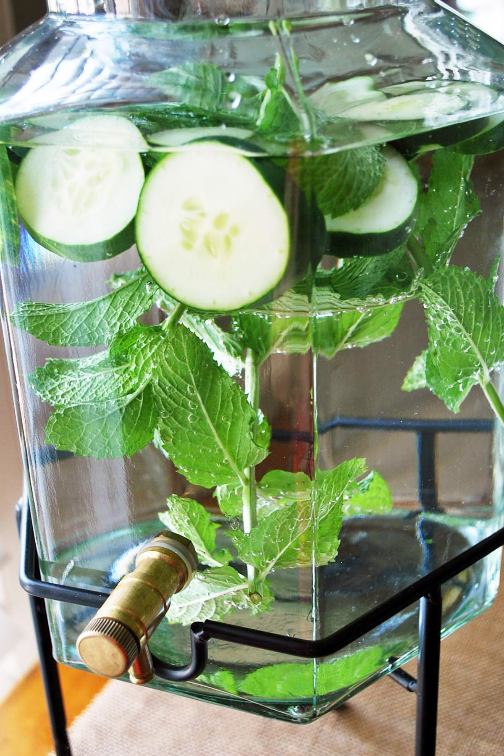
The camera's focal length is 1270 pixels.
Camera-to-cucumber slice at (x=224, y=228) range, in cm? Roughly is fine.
36 centimetres
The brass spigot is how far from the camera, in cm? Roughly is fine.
38 centimetres
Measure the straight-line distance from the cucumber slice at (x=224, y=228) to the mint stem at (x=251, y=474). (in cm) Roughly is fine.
8 centimetres
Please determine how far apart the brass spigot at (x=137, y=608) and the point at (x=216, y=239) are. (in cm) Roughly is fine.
11 centimetres
